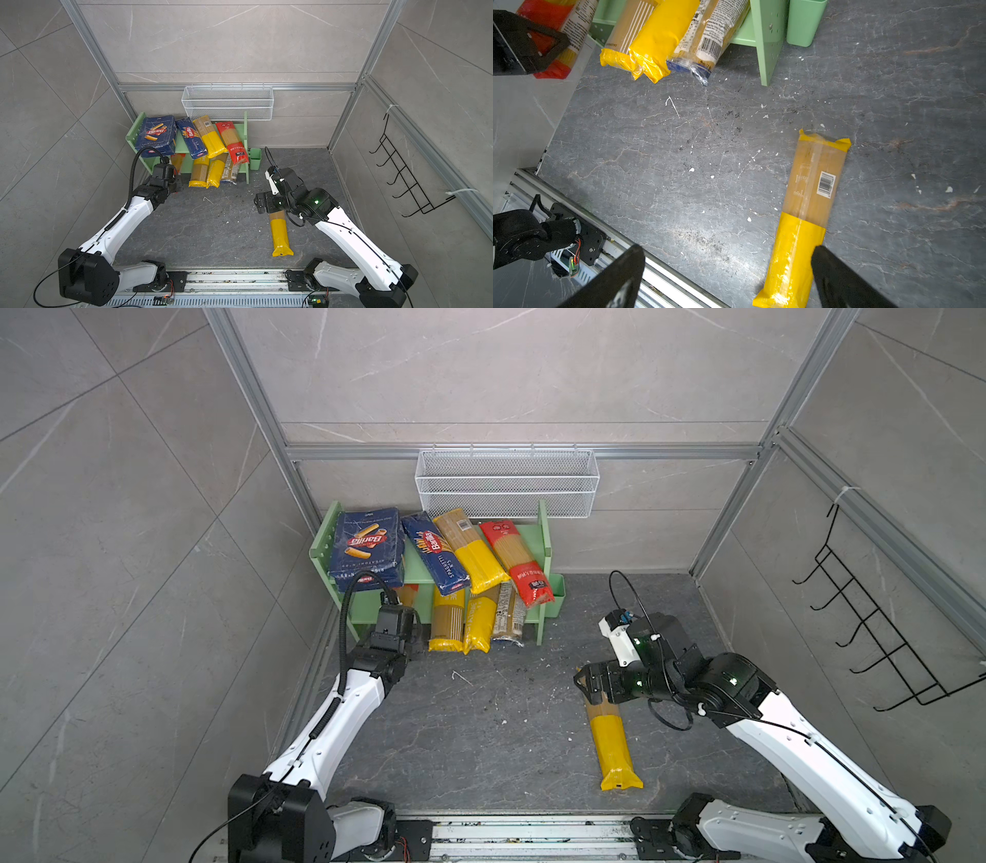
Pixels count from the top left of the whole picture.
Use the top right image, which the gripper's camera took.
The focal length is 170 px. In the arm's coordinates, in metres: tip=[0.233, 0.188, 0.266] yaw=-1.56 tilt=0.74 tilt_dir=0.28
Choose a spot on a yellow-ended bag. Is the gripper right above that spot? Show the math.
Yellow-ended bag: at (811, 191)
Going straight down, the gripper lands at: (762, 214)
Gap right in the picture ≈ 0.085 m
Gap up in the picture ≈ 0.039 m
Picture right, in the arm's axes = (cos(yaw), sin(yaw)) = (cos(-1.56), sin(-1.56)) = (0.011, -1.000)
Picture up, in the arm's axes = (-sin(yaw), cos(yaw)) = (1.000, 0.011)
Move = gap right × picture right + gap up × picture up = 0.085 × (0.011, -1.000) + 0.039 × (1.000, 0.011) = (0.040, -0.085) m
Target = tip + move = (0.233, 0.188) + (0.040, -0.085) = (0.273, 0.103) m
Length of the move = √(0.040² + (-0.085)²) = 0.094 m
Lined up (within 0.02 m)? 0.094 ≥ 0.02, so no
